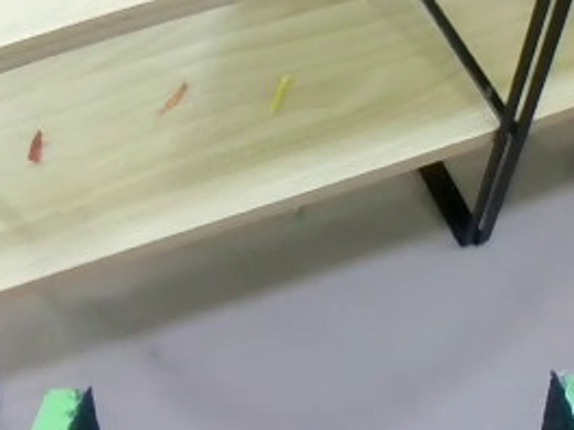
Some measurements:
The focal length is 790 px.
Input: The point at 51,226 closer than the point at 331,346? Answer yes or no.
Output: yes
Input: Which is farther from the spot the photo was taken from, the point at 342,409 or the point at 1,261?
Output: the point at 342,409
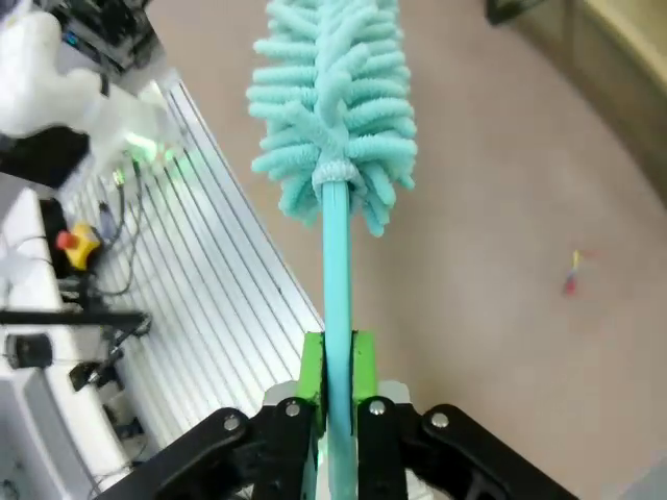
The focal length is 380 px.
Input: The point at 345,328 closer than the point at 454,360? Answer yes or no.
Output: yes
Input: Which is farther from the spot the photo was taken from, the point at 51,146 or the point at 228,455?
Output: the point at 51,146
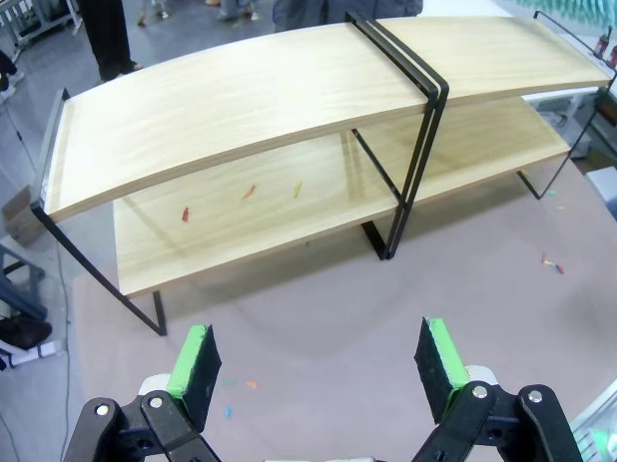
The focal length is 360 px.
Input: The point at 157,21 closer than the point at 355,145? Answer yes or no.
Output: no
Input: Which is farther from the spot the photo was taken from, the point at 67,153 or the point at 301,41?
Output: the point at 301,41
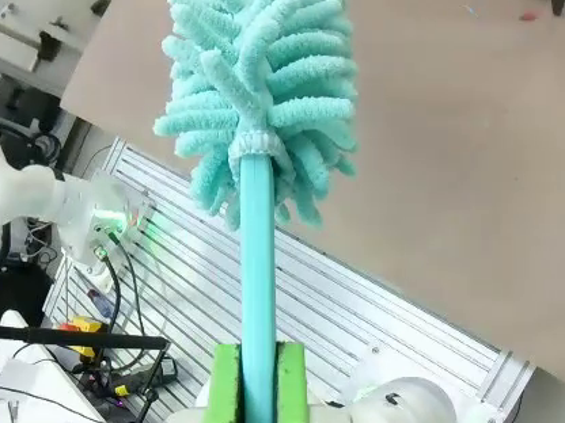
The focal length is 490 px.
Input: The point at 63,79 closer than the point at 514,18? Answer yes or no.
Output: no
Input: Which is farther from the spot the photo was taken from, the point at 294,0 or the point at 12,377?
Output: the point at 12,377
